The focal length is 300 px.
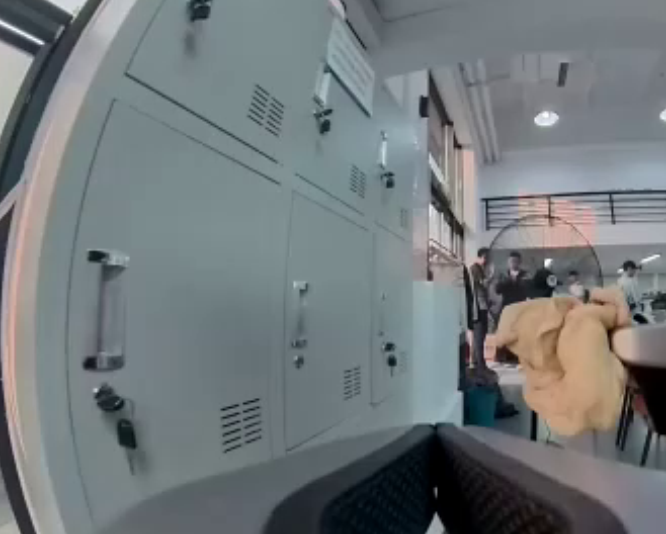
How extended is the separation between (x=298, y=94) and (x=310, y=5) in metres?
0.218

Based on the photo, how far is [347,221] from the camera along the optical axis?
0.669 meters

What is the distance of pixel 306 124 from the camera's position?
55.3 centimetres

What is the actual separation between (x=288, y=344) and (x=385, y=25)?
6.421 ft

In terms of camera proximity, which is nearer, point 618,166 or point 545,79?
point 545,79

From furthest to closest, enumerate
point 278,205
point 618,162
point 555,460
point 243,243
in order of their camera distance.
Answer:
point 618,162 > point 278,205 > point 243,243 > point 555,460

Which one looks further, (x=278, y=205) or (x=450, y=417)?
(x=450, y=417)

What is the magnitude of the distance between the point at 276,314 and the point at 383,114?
0.658m

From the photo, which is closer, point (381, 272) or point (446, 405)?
point (381, 272)

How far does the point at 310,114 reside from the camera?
1.845 feet

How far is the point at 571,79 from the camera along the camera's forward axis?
3279mm

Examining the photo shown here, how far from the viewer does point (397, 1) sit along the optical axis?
1431 millimetres

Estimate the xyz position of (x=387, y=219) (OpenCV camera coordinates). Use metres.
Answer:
(0.148, -0.134, 0.843)

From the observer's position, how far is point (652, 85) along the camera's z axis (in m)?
2.620

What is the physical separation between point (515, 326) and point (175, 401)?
0.364m

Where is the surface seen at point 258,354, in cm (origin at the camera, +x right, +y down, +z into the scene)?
(-11.2, 12.6, 45.1)

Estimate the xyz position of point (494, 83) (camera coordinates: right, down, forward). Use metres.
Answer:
(2.315, -2.911, 3.882)

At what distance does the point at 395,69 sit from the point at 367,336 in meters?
1.662

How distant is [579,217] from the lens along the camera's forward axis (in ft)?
13.955

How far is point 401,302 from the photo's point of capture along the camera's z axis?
91.0 cm

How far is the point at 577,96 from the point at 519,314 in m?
5.632

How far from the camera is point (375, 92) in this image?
30.90 inches

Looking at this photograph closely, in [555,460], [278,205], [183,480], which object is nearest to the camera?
[555,460]
